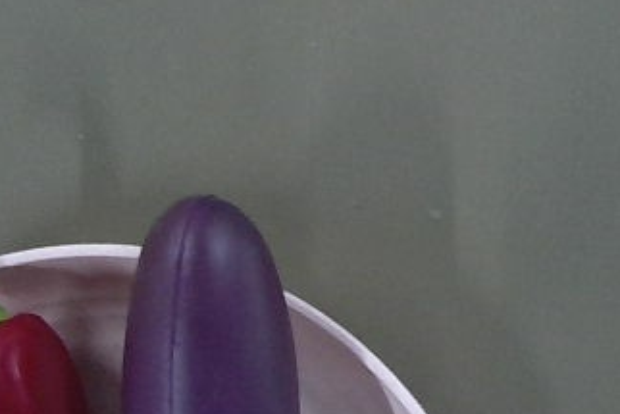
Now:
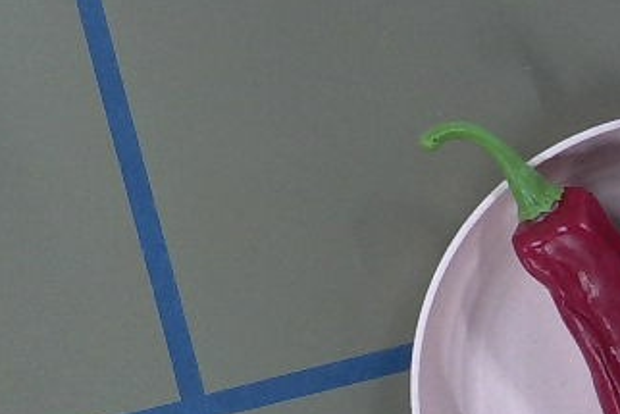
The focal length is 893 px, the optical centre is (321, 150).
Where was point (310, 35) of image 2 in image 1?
out of view
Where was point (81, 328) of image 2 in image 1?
out of view
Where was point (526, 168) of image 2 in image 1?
out of view
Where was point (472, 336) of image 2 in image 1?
out of view
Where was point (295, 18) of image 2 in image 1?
out of view
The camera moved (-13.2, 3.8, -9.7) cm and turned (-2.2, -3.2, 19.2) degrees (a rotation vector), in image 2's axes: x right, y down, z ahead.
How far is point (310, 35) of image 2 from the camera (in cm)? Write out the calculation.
Match in image 1: out of view, so can't triangulate
Depth ≈ 35.7 cm
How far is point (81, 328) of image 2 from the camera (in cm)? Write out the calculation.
Match in image 1: out of view, so can't triangulate
Depth ≈ 36.3 cm
